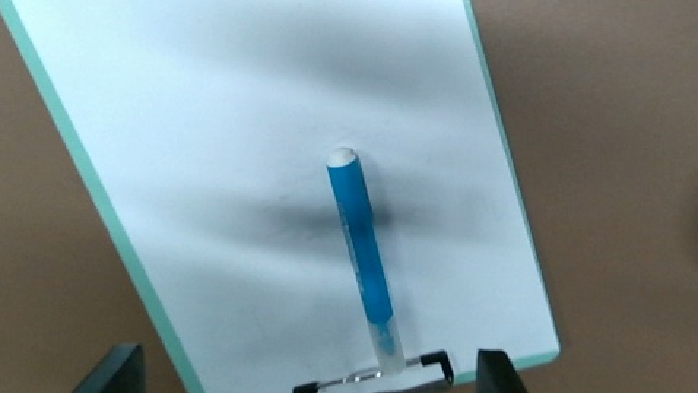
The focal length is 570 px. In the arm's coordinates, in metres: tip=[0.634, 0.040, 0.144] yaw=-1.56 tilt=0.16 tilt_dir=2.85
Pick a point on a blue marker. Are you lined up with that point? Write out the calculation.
Blue marker: at (343, 165)
Where the gripper would land: (341, 204)
Error right in the picture ~ 0.001 m
Error up in the picture ~ 0.021 m
Picture right, in the arm's axes = (cos(yaw), sin(yaw)) = (cos(-1.56), sin(-1.56)) = (0.011, -1.000)
Picture up, in the arm's axes = (-sin(yaw), cos(yaw)) = (1.000, 0.011)
Move = error right * picture right + error up * picture up = 0.001 * (0.011, -1.000) + 0.021 * (1.000, 0.011) = (0.021, -0.001) m
New position = tip + move = (0.634, 0.040) + (0.021, -0.001) = (0.655, 0.039) m
Length of the move = sqrt(0.021**2 + (-0.001)**2) = 0.021 m
Lined up (within 0.02 m)? 0.021 >= 0.02, so no
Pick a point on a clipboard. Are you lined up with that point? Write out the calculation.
Clipboard: at (253, 9)
Where the gripper would land: (341, 204)
Error right in the picture ~ -0.043 m
Error up in the picture ~ 0.097 m
Picture right, in the arm's axes = (cos(yaw), sin(yaw)) = (cos(-1.56), sin(-1.56)) = (0.011, -1.000)
Picture up, in the arm's axes = (-sin(yaw), cos(yaw)) = (1.000, 0.011)
Move = error right * picture right + error up * picture up = -0.043 * (0.011, -1.000) + 0.097 * (1.000, 0.011) = (0.097, 0.044) m
New position = tip + move = (0.634, 0.040) + (0.097, 0.044) = (0.731, 0.084) m
Length of the move = sqrt(0.097**2 + 0.044**2) = 0.107 m
Lined up (within 0.02 m)? 0.107 >= 0.02, so no
